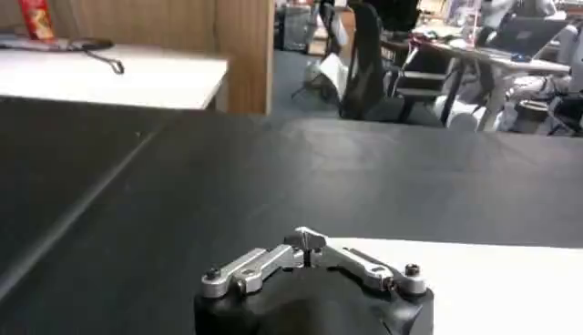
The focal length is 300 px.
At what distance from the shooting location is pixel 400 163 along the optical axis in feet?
1.344

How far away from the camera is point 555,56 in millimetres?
1735

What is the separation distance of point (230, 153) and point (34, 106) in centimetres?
35.3

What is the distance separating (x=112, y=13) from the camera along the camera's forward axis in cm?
110.2

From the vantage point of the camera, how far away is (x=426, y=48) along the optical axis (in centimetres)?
193.2

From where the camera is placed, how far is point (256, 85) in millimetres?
994

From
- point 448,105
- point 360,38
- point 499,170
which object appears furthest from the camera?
point 448,105

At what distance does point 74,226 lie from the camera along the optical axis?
258mm

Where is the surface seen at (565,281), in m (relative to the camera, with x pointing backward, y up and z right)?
(-0.236, -0.090, 0.217)

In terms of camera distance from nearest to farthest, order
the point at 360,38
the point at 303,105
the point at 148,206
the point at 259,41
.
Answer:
the point at 148,206, the point at 259,41, the point at 360,38, the point at 303,105

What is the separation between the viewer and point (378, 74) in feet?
4.940

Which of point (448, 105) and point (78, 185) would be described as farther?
point (448, 105)

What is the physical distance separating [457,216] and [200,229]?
0.261m

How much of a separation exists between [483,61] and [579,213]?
1.471 metres

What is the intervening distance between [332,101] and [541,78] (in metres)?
1.875

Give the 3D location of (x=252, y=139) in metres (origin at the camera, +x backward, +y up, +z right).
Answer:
(-0.437, 0.041, -0.053)

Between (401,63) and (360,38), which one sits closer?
(360,38)

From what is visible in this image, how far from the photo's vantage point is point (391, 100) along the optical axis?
59.46 inches

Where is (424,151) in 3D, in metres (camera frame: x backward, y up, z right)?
(-0.447, 0.024, 0.202)

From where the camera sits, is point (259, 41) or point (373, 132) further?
point (259, 41)

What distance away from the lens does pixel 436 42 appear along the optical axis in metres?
1.908

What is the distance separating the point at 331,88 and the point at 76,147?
130.38 inches

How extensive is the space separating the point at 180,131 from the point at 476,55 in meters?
1.702
